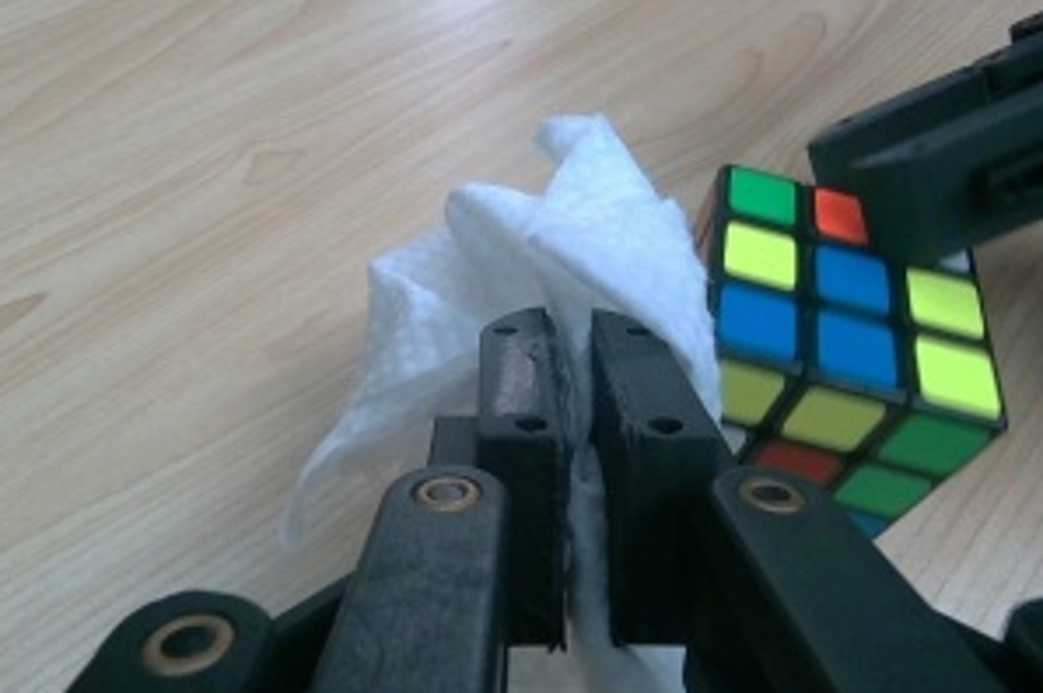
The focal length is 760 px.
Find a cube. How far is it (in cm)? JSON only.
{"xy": [845, 351], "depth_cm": 13.7}
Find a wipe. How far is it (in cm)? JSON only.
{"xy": [523, 246], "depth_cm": 11.1}
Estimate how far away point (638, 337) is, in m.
0.096
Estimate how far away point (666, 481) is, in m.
0.077
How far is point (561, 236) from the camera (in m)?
0.107
